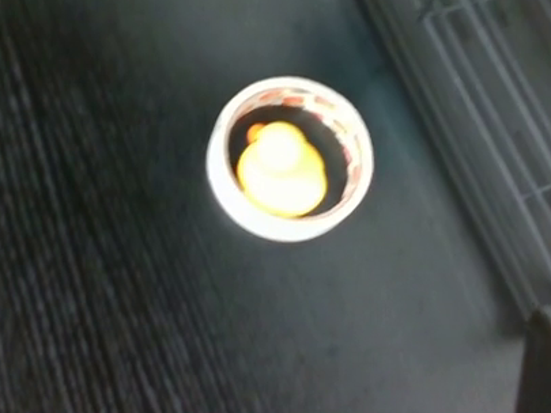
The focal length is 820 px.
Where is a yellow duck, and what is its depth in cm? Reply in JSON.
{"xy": [279, 170], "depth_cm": 44.6}
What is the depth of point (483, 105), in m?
0.521
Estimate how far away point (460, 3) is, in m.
0.547
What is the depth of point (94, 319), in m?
0.430
